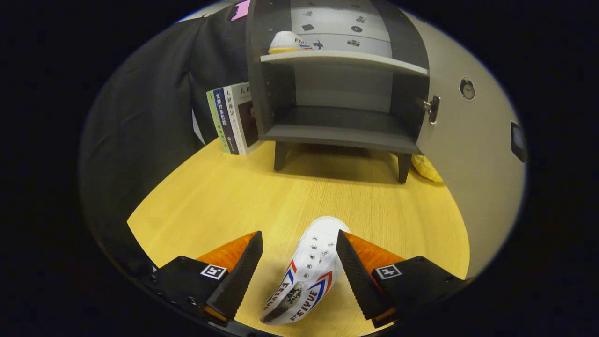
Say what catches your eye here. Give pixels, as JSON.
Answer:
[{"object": "small metal latch", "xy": [432, 109]}, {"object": "pale shelf", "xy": [346, 60]}, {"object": "table", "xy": [234, 196]}, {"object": "white shoe", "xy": [309, 272]}, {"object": "shoe cabinet", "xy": [342, 93]}]

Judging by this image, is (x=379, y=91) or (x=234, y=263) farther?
(x=379, y=91)

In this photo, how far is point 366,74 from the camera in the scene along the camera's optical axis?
362mm

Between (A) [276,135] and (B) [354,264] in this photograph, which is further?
(A) [276,135]

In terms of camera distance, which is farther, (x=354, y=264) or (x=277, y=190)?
(x=277, y=190)

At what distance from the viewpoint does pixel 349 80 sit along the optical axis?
394 mm

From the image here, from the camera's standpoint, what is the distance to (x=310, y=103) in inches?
18.95

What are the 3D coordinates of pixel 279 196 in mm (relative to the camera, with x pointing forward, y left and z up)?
(290, 47, -49)

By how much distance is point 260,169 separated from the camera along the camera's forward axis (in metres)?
0.358

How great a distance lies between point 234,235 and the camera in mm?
220

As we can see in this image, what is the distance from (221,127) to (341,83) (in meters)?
0.406

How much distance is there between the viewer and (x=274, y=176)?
0.338m

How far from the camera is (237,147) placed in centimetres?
40.4

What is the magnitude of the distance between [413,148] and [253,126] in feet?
1.335

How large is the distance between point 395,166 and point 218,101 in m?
0.501

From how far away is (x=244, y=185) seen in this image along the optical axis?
12.48 inches

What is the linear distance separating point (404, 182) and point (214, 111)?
1.715 ft

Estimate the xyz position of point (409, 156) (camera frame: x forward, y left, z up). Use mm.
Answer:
(267, -223, 45)
